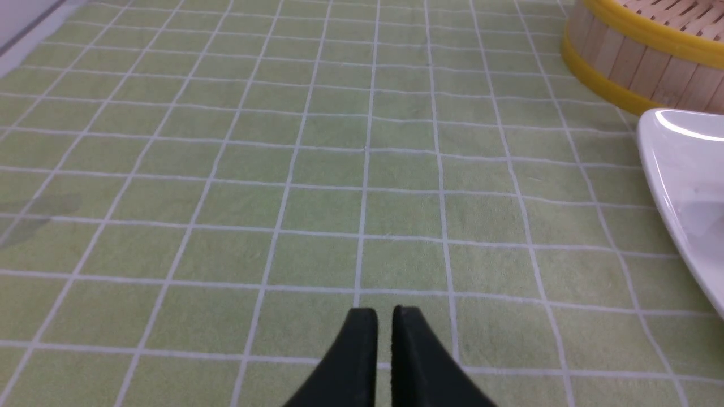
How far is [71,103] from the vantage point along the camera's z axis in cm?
38.1

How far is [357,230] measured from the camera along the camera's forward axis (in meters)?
0.297

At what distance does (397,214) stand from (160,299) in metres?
0.139

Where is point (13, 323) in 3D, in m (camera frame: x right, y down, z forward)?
(-0.168, 0.054, 0.245)

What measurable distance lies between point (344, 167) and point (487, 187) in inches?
3.71

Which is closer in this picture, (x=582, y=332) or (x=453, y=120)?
(x=582, y=332)

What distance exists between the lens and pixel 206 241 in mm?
287

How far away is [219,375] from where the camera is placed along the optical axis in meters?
0.230

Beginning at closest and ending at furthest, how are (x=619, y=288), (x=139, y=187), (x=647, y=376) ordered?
(x=647, y=376) → (x=619, y=288) → (x=139, y=187)

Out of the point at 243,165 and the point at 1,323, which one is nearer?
the point at 1,323

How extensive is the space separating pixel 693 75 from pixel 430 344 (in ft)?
1.196

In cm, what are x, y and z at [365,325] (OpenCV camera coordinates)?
(0.0, 2.3, 10.3)

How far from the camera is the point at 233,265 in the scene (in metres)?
0.275

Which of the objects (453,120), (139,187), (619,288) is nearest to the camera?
(619,288)

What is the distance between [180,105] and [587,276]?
0.302 m

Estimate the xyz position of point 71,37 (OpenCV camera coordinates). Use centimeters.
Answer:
(-25.9, -15.2, 45.2)

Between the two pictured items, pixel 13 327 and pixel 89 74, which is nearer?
pixel 13 327

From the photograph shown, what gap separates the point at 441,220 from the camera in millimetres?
306

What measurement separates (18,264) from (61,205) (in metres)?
0.046

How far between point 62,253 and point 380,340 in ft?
0.583

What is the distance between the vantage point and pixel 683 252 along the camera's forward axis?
26.8 cm

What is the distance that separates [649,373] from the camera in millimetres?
238

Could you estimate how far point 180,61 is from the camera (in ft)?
1.419
